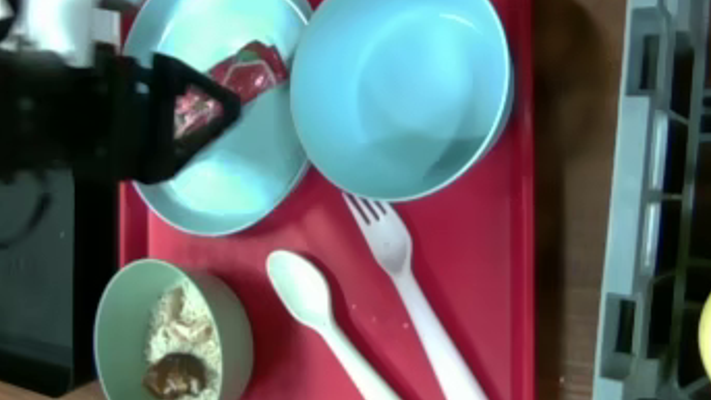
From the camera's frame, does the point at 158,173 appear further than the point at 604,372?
Yes

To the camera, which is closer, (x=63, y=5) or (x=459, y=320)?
(x=63, y=5)

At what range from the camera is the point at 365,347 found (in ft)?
1.28

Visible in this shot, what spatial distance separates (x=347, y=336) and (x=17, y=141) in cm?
20.9

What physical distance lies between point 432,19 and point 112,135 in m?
0.18

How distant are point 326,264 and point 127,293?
14.7 cm

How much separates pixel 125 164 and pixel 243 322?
142 mm

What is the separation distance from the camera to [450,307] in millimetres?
364

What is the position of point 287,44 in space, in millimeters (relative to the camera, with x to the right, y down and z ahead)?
(-43, -97, 415)

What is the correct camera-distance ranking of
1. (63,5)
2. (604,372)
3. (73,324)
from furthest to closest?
1. (73,324)
2. (63,5)
3. (604,372)

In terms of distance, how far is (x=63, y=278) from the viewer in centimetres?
53.9

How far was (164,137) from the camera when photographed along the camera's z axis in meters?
0.34

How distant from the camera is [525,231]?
33.3cm

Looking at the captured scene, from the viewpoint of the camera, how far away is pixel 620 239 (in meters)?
0.23

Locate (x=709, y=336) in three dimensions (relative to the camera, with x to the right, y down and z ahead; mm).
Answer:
(108, 42, 215)

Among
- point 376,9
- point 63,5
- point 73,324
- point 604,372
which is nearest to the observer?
point 604,372

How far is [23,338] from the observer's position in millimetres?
570

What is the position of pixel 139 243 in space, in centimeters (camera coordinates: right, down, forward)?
(-16.0, 3.2, 48.9)

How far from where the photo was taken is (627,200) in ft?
0.75

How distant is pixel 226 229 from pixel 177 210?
0.05m

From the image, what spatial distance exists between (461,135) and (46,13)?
22.0 cm

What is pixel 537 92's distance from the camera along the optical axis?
0.34 meters

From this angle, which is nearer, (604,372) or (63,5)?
(604,372)
